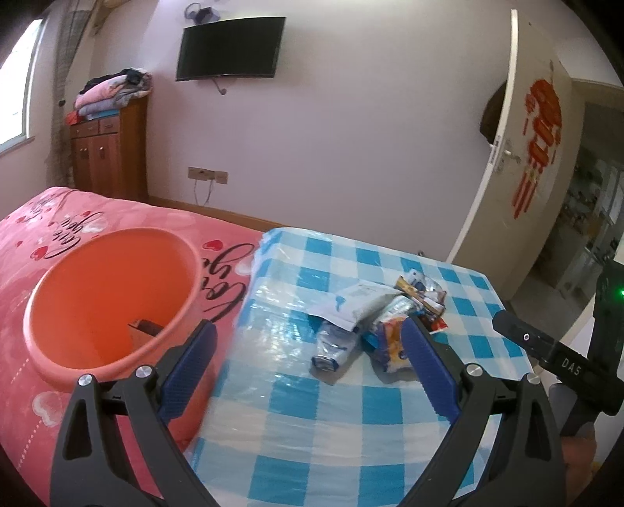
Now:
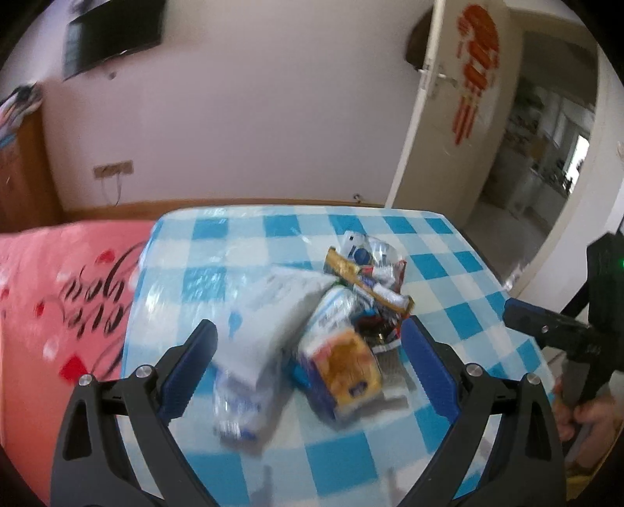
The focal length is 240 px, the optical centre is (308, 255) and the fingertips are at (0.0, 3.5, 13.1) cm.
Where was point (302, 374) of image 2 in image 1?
[372, 339]
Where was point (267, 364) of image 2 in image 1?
[358, 323]
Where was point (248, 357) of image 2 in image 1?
[349, 317]
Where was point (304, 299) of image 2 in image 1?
[383, 296]
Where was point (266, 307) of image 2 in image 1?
[360, 296]
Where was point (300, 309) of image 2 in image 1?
[381, 300]
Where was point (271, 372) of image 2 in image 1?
[355, 334]
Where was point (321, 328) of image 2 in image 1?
[390, 313]
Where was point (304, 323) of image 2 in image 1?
[380, 310]
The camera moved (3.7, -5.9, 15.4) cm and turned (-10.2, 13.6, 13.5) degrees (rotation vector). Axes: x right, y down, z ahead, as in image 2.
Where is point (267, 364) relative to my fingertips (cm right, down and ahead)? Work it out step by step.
Match in image 1: (358, 323)
Lens distortion: small
Without the rotation = (358, 323) rotated by (10.2, -13.6, -13.5) degrees = (309, 271)
Shift in y = 271 - 364 = -93 px
Pixels from centre = 271 - 255 = 16 px
Depth = (focal length * move down - pixels from centre * move ahead) / shift = (240 * (-5.9) - 16 * 15.4) / (-93) = (-1416 - 246.4) / (-93) = -1662.4 / (-93) = 17.9 cm
Right of the camera ≈ -3.4 cm
Down from the camera ≈ 8.9 cm
Offset = (right, down, depth) - fingertips = (-3.4, 8.9, 17.9) - (0.0, 3.5, 13.1) = (-3.4, 5.4, 4.8) cm
If I closed now, would that point be between the fingertips? no
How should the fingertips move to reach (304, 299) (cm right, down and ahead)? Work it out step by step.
Match in image 1: (383, 296)
Lens distortion: small
Without the rotation = (383, 296) rotated by (10.2, -13.6, -13.5) degrees = (326, 241)
Shift in y = 241 - 299 = -58 px
Pixels from centre = 241 - 255 = -14 px
Depth = (focal length * move down - pixels from centre * move ahead) / shift = (240 * (-5.9) - (-14) * 15.4) / (-58) = (-1416 - (-215.6)) / (-58) = -1200.4 / (-58) = 20.7 cm
Right of the camera = (x - centre x) * depth / focal length = (304 - 308) * 20.7 / 240 = -0.3 cm
Down from the camera = (y - centre y) * depth / focal length = (299 - 255) * 20.7 / 240 = 3.8 cm
Offset = (right, down, depth) - fingertips = (-0.3, 3.8, 20.7) - (0.0, 3.5, 13.1) = (-0.3, 0.3, 7.6) cm
If I closed now, would that point be between the fingertips? no
